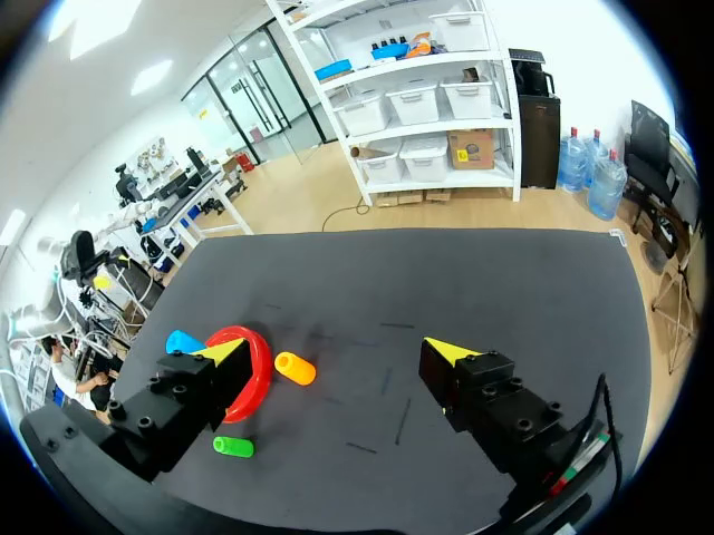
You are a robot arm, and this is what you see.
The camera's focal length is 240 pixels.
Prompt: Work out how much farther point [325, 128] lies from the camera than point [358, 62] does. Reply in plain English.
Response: Behind point [358, 62], at a greater camera distance, sits point [325, 128], by 213.5cm.

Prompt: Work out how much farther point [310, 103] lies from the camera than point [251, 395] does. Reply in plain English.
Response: Behind point [251, 395], at a greater camera distance, sits point [310, 103], by 279.4cm.

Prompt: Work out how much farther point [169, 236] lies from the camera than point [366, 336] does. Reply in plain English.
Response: Behind point [366, 336], at a greater camera distance, sits point [169, 236], by 262.7cm.

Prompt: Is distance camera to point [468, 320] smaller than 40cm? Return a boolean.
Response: true

